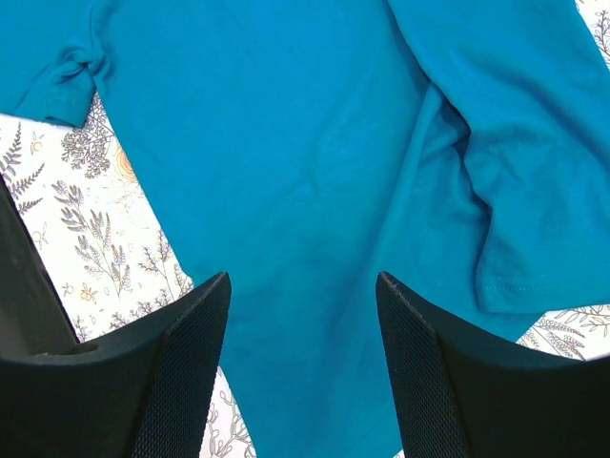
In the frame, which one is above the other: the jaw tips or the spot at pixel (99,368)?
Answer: In the frame, the jaw tips are above the spot at pixel (99,368).
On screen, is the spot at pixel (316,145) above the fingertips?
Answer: Yes.
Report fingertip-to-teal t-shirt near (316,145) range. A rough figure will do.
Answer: The distance separating the teal t-shirt from the fingertips is 14cm.
